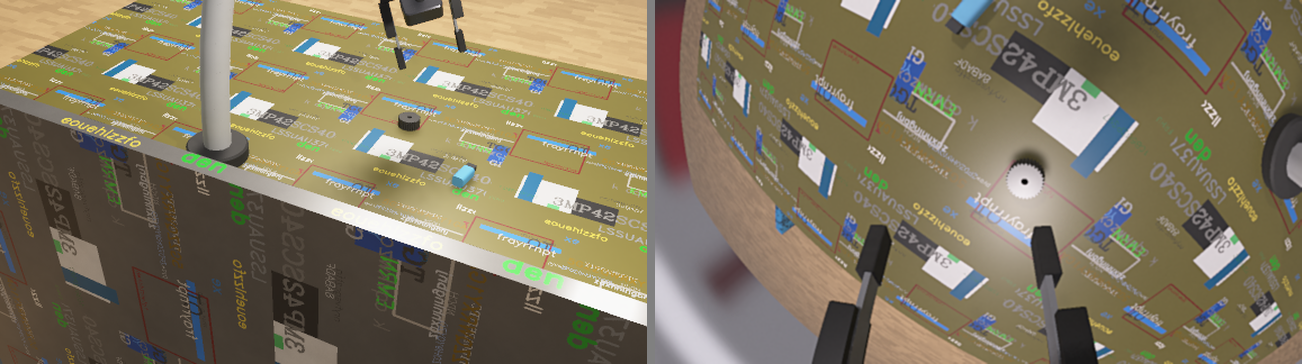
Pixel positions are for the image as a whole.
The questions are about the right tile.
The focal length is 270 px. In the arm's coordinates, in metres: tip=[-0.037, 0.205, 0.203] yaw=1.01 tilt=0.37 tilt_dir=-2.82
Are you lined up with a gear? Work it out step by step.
Gear: pixel (1028, 172)
Spot straight below the gripper: (1004, 160)
Error right in the picture ≈ 0.024 m
Error up in the picture ≈ -0.003 m
Picture right, in the arm's axes = (cos(yaw), sin(yaw)) = (cos(1.01), sin(1.01)) = (0.532, 0.847)
Picture up, in the arm's axes = (-sin(yaw), cos(yaw)) = (-0.847, 0.532)
Move = error right × picture right + error up × picture up = 0.024 × (0.532, 0.847) + (-0.003) × (-0.847, 0.532) = (0.015, 0.019) m
Target = tip + move = (-0.037, 0.205) + (0.015, 0.019) = (-0.022, 0.224) m
Length of the move = √(0.015² + 0.019²) = 0.024 m
Lined up (within 0.02 m)? 0.024 ≥ 0.02, so no
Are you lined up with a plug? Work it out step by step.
Plug: pixel (967, 14)
Spot straight below the gripper: (1004, 160)
Error right in the picture ≈ -0.031 m
Error up in the picture ≈ 0.130 m
Picture right, in the arm's axes = (cos(yaw), sin(yaw)) = (cos(1.01), sin(1.01)) = (0.532, 0.847)
Picture up, in the arm's axes = (-sin(yaw), cos(yaw)) = (-0.847, 0.532)
Move = error right × picture right + error up × picture up = -0.031 × (0.532, 0.847) + 0.130 × (-0.847, 0.532) = (-0.127, 0.043) m
Target = tip + move = (-0.037, 0.205) + (-0.127, 0.043) = (-0.164, 0.248) m
Length of the move = √((-0.127)² + 0.043²) = 0.134 m
Lined up (within 0.02 m)? 0.134 ≥ 0.02, so no
